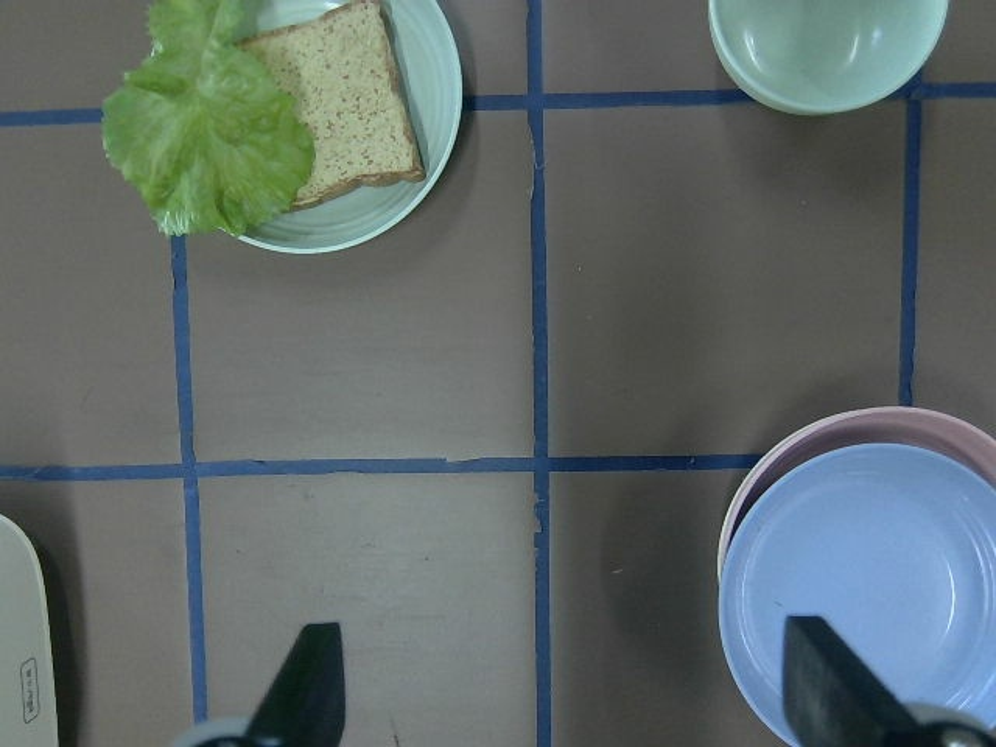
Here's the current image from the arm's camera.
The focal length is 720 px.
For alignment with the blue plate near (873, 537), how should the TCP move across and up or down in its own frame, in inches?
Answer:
right 9.2 and down 3.4
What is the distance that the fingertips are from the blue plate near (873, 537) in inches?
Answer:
15.8
